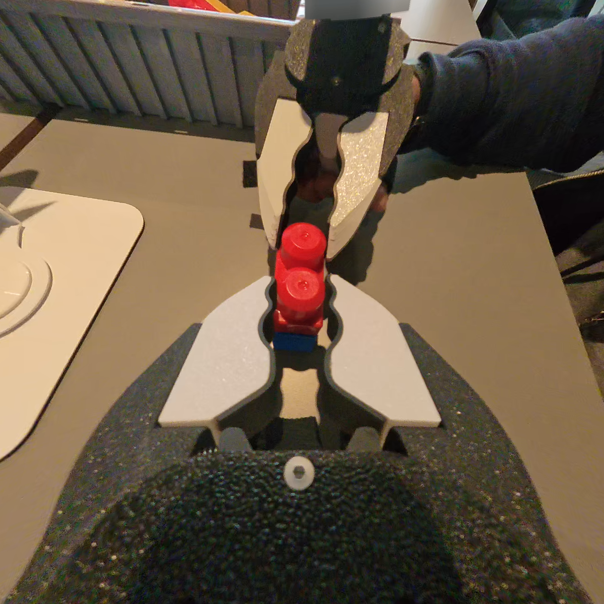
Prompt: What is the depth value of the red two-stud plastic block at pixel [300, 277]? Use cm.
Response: Around 13.7 cm.

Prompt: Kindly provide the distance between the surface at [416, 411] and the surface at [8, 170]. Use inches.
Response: approx 17.0 in

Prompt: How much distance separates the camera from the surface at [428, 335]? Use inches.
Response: It's about 8.4 in away.

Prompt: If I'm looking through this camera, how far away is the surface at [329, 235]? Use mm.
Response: I'd say 154 mm.

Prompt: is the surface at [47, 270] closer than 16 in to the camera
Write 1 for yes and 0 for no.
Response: 1

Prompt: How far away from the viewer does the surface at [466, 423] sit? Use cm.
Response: It's roughly 6.4 cm from the lens.

